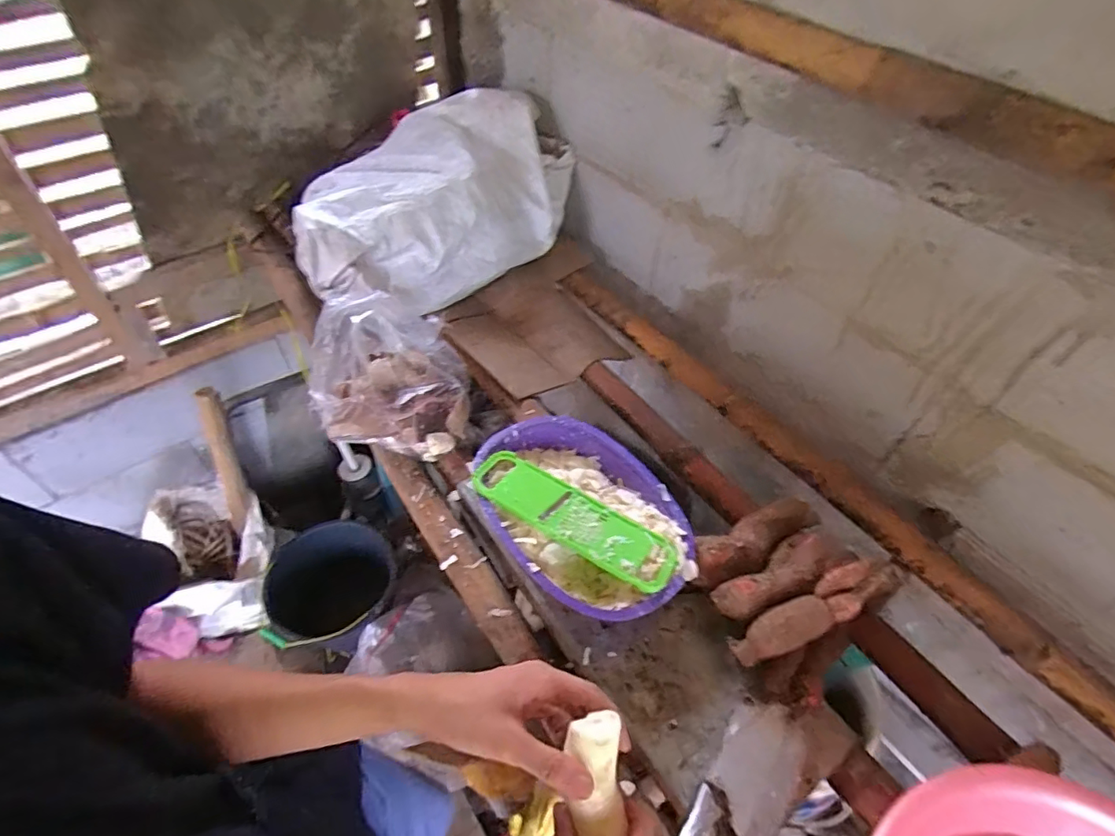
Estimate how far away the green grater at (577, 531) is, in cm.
68.3
